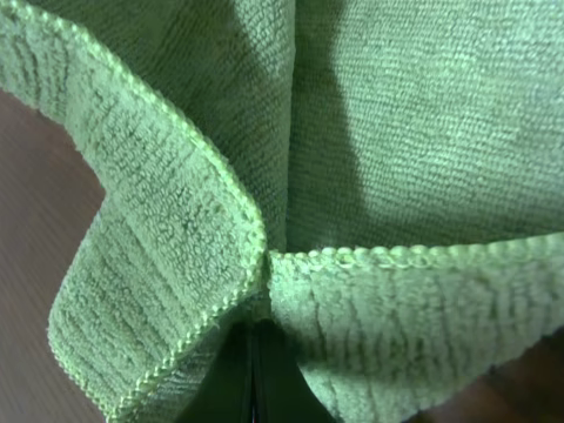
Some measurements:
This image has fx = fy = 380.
depth excess of the point at x=66, y=159 over the cloth located at x=405, y=140: 77mm
depth excess of the point at x=8, y=354 over the point at x=270, y=64: 69mm
depth excess of the point at x=11, y=380 over the point at x=482, y=353: 91mm
measured depth of the point at x=464, y=71: 94mm
depth reading for the point at x=357, y=227: 104mm
